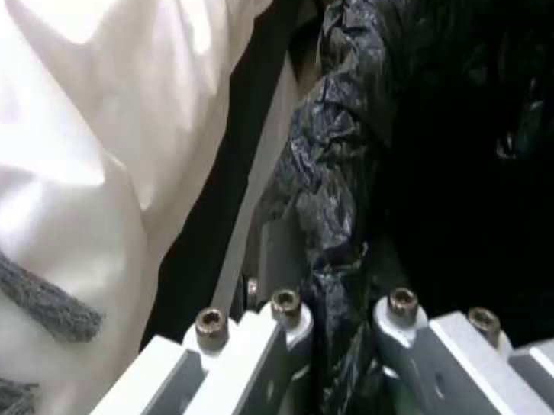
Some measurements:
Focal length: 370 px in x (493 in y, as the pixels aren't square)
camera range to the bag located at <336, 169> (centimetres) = 10.8
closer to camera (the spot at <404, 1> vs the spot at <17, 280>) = spot at <404, 1>
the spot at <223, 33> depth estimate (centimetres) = 42.2
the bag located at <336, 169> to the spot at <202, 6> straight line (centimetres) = 34.8
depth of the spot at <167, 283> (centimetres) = 36.4
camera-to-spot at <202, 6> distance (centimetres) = 40.5
